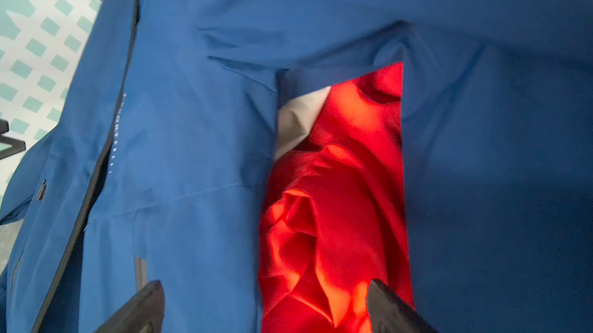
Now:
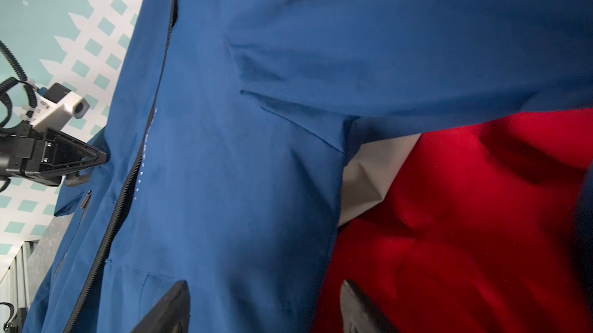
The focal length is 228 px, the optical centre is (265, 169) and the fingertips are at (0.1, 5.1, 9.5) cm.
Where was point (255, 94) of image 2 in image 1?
[218, 58]
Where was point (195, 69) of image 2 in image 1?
[167, 54]
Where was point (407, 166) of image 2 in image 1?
[321, 113]
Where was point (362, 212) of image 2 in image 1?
[295, 145]
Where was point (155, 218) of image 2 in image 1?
[136, 172]
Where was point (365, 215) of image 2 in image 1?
[297, 147]
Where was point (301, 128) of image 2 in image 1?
[250, 79]
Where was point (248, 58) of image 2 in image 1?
[211, 36]
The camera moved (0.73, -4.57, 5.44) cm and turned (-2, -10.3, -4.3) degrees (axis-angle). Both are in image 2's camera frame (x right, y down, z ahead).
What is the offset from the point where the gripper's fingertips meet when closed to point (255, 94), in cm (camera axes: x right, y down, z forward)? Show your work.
In image 1: (218, 58)
Lens distortion: small, but non-square pixels can throw off triangulation
Depth by eye ≈ 12.2 cm
Right of the camera ≈ -0.6 cm
Down from the camera ≈ -3.7 cm
Offset = (right, down, depth) - fingertips = (-0.6, -3.7, 12.2) - (0.1, 5.1, 9.5) = (-0.7, -8.8, 2.7) cm
Is that point where the fingertips would close? no
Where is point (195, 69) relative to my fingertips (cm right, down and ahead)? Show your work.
In image 1: (167, 54)
Lens distortion: small
Without the rotation = (167, 54) rotated by (2, 10.3, 4.3) degrees = (220, 45)
Parallax in x = 220 - 195 = 25 px
Pixels from centre = 220 - 265 = -45 px
Depth = (focal length · move right - pixels from centre · move ahead) / parallax = (228 · 0.73 - (-45) · 5.44) / 25 = (166.44 - (-244.8)) / 25 = 411.24 / 25 = 16.4 cm
Right of the camera ≈ -5.1 cm
Down from the camera ≈ -6.7 cm
Offset = (right, down, depth) - fingertips = (-5.1, -6.7, 16.4) - (0.1, 5.1, 9.5) = (-5.2, -11.8, 6.9) cm
Is that point where the fingertips would close? no
